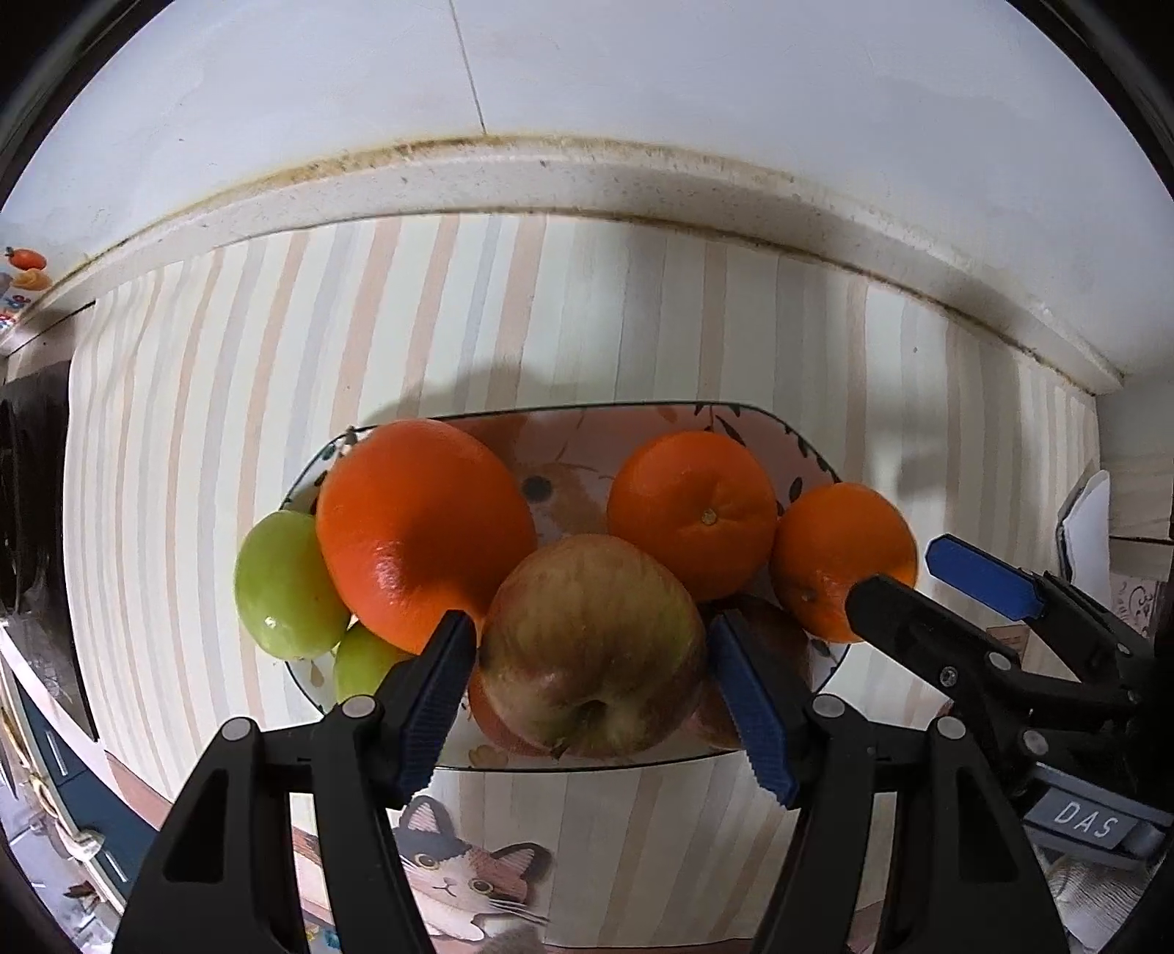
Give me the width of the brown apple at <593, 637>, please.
5.6 centimeters
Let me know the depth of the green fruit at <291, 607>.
13.6 centimeters
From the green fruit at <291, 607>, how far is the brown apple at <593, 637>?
11.7 centimeters
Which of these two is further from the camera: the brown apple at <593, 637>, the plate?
the plate
